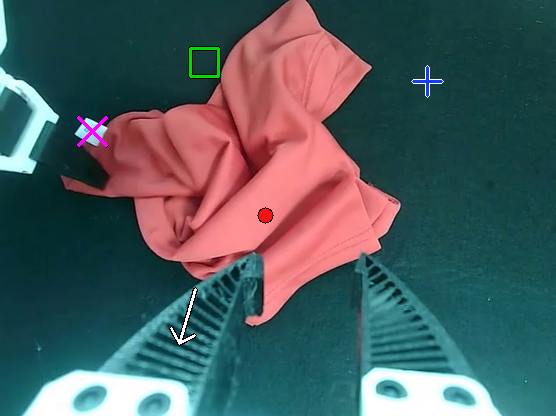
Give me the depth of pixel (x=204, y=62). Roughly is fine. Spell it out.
Thirty-two centimetres.
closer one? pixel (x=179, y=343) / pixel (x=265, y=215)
Pixel (x=179, y=343).
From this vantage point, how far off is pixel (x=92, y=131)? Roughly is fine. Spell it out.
Twenty-nine centimetres.
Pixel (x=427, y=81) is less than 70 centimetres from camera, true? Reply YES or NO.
YES.
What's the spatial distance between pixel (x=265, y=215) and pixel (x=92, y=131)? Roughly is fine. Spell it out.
Fifteen centimetres.
